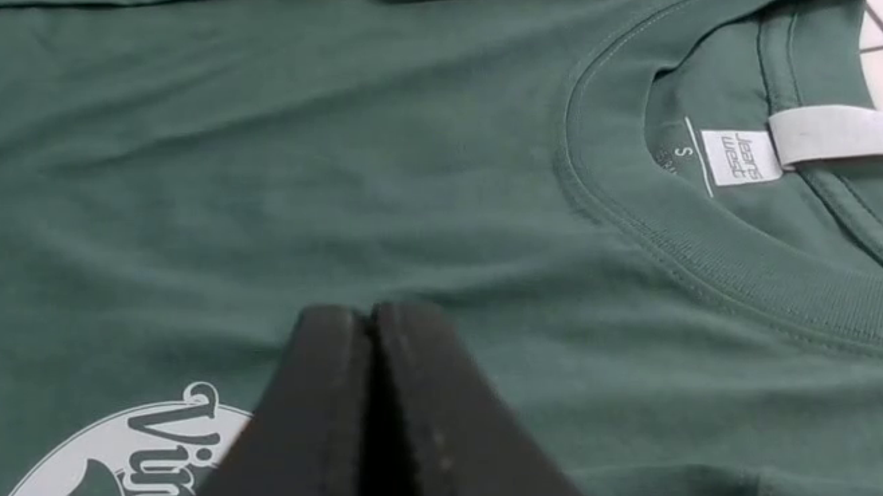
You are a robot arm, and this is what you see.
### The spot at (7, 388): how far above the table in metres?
Its height is 0.000 m.

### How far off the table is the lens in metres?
The camera is at 0.231 m.

